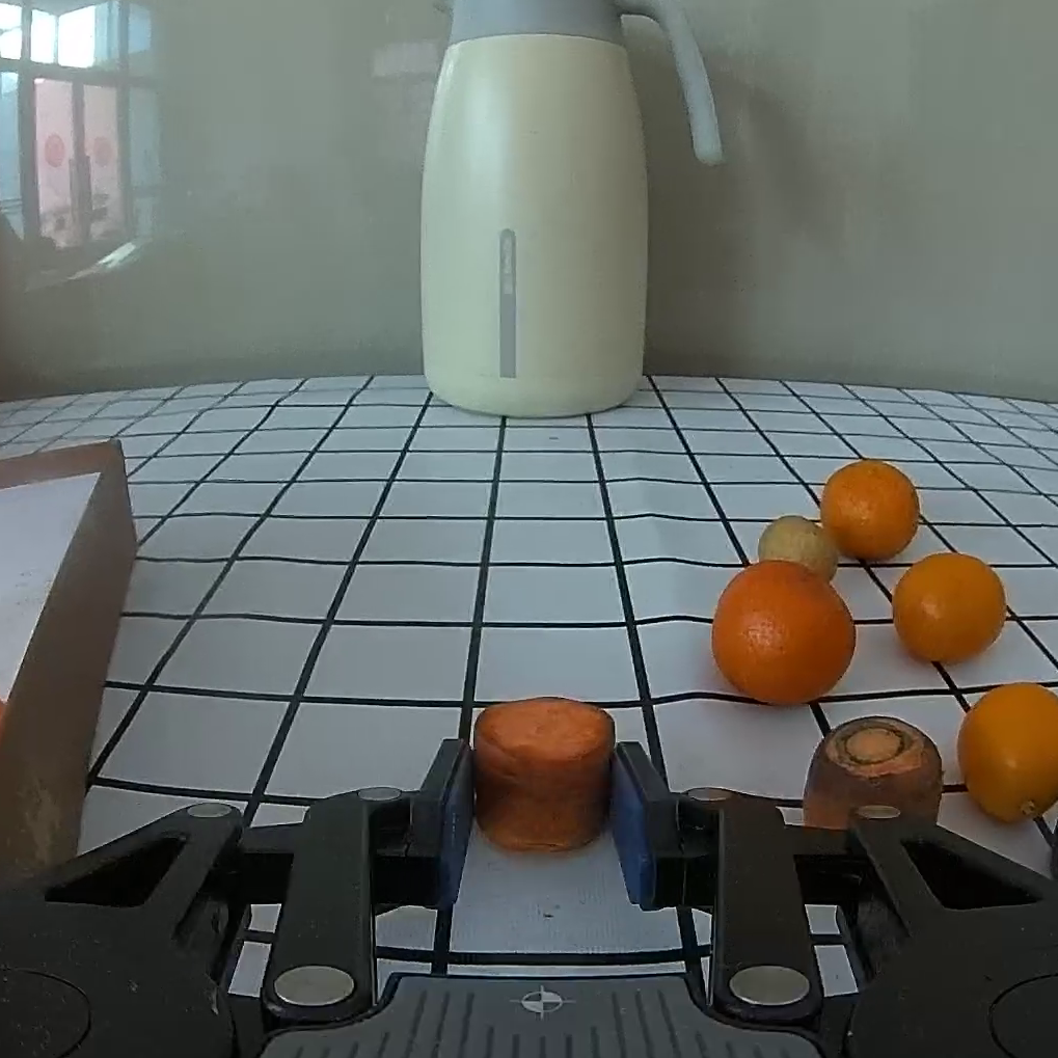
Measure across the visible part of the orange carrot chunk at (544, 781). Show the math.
Actual span ≈ 3.1 cm
Endpoints: (544, 698), (544, 853)
Apparent span = 853 − 698 = 155 px
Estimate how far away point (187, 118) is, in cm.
46.0
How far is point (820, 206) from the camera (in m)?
0.494
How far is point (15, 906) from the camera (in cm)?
6.2
